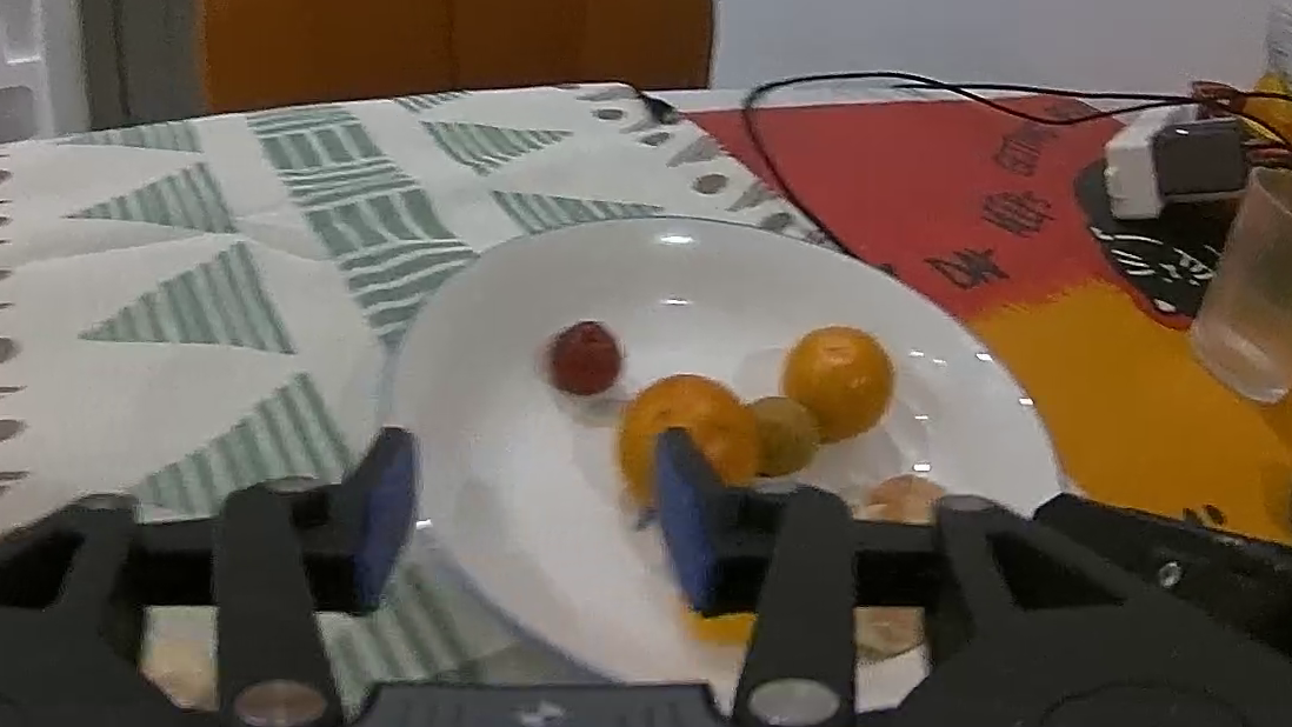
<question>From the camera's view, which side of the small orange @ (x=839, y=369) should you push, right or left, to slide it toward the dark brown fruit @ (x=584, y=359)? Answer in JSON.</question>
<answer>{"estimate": "right"}</answer>
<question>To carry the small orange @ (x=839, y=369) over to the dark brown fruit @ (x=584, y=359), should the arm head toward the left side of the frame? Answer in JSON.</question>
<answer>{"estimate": "yes"}</answer>
